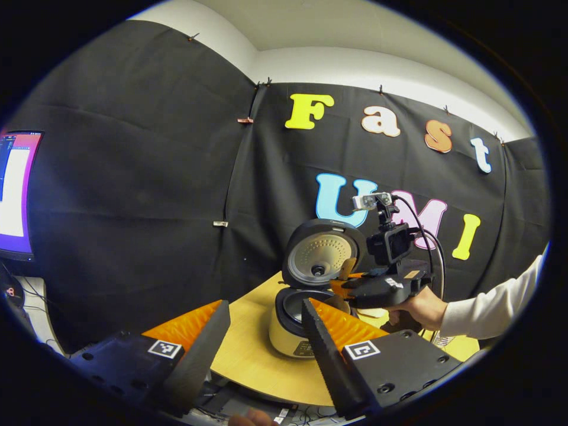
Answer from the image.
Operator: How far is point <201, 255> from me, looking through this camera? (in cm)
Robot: 99.3 centimetres, roughly.
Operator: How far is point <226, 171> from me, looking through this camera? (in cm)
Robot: 108.0 centimetres, roughly.
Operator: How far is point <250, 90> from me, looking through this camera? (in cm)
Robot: 108.7 centimetres, roughly.
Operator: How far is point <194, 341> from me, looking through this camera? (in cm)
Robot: 7.2 centimetres, roughly.
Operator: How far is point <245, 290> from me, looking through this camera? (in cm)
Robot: 117.8 centimetres, roughly.
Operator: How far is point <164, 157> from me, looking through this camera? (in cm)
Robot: 67.3 centimetres, roughly.
